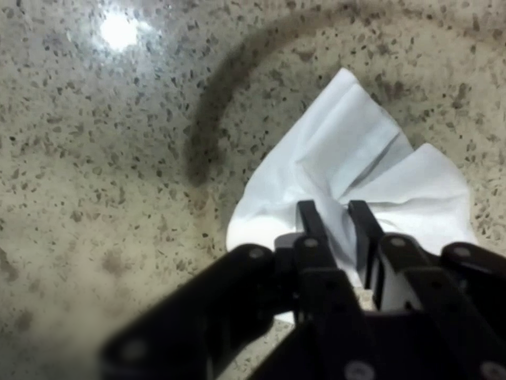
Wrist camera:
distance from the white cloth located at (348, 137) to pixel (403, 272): 9 cm.
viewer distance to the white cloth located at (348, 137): 18 cm.
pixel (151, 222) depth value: 20 cm.
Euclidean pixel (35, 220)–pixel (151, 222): 6 cm.
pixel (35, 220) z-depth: 21 cm.
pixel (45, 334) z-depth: 21 cm.
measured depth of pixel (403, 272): 11 cm.
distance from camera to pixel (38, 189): 21 cm.
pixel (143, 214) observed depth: 20 cm.
